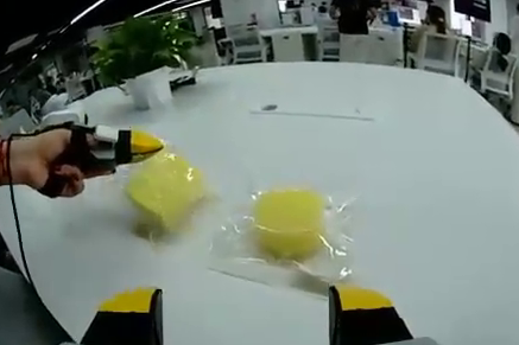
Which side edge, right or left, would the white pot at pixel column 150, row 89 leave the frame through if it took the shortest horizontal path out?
left
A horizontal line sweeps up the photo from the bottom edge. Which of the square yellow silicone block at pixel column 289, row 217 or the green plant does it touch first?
the square yellow silicone block
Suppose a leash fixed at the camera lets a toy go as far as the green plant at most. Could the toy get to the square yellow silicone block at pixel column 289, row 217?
yes
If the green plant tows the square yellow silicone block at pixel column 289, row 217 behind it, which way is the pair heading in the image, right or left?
left
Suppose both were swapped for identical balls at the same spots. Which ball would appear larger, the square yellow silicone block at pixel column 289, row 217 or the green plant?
the square yellow silicone block
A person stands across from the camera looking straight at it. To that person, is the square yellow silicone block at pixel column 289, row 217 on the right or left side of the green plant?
left
